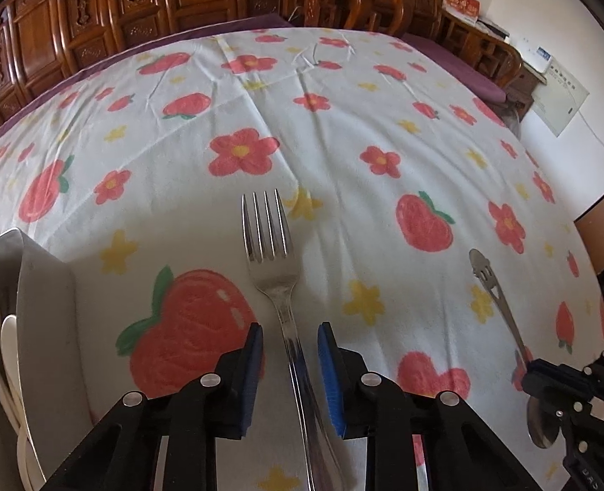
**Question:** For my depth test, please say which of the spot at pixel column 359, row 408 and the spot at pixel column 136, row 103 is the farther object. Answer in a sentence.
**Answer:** Of the spot at pixel column 359, row 408 and the spot at pixel column 136, row 103, the one with the larger depth is the spot at pixel column 136, row 103.

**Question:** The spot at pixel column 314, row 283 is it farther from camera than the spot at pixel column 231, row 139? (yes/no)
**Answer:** No

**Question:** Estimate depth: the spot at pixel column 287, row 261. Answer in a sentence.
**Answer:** The spot at pixel column 287, row 261 lies at roughly 149mm from the camera.

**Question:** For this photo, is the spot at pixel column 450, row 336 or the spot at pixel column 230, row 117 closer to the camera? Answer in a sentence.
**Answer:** In the depth comparison of the spot at pixel column 450, row 336 and the spot at pixel column 230, row 117, the closer one is the spot at pixel column 450, row 336.

